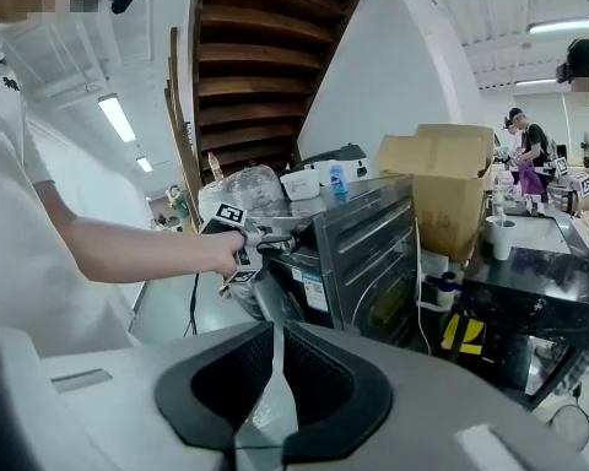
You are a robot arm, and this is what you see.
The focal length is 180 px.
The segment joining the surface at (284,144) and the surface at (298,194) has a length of 184.3cm.
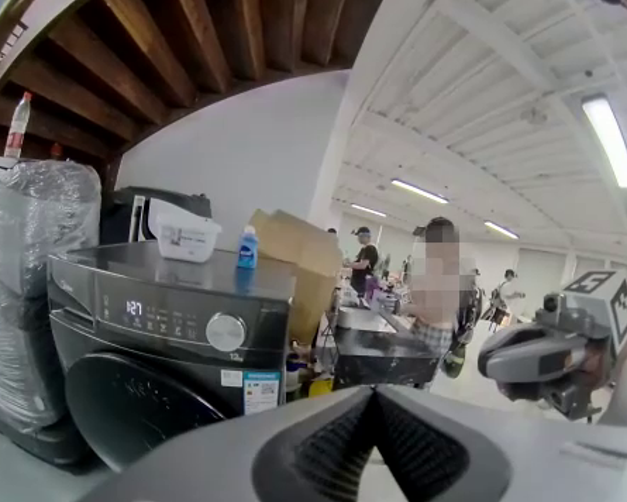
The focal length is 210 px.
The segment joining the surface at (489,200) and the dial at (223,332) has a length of 462.9cm.
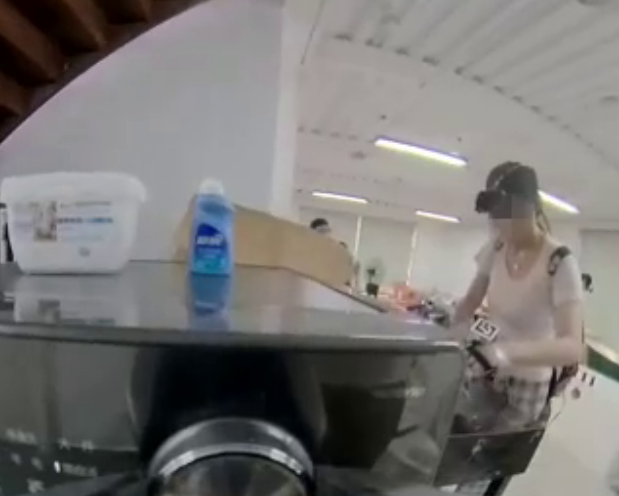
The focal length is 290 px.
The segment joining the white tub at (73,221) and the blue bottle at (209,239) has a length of 15.3cm.
